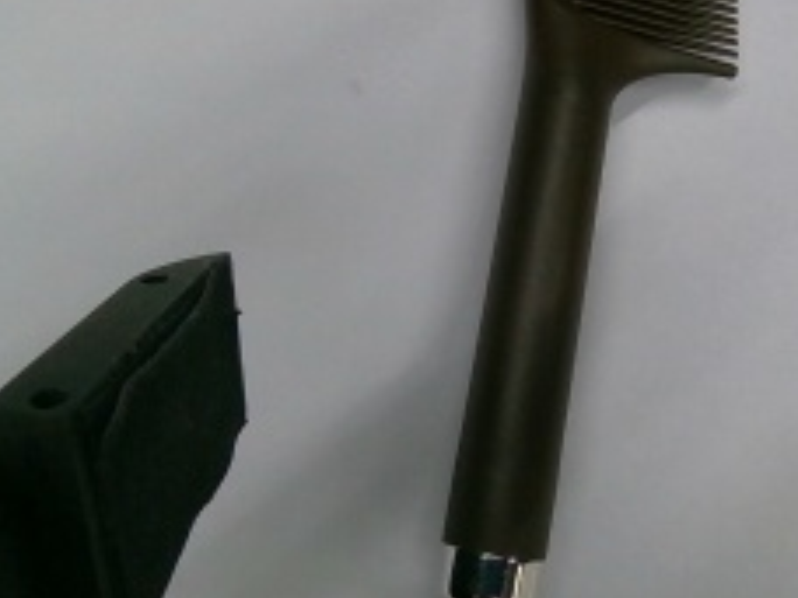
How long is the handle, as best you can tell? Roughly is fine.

Approx. 4 inches.

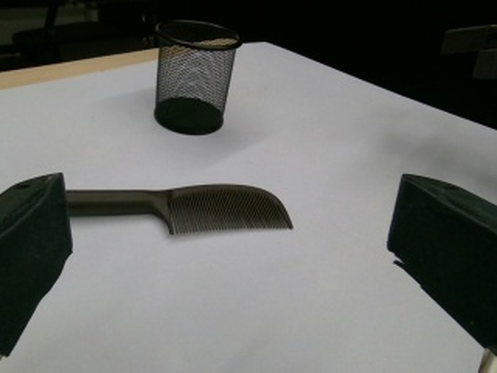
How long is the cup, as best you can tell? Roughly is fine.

Approx. 5 inches.

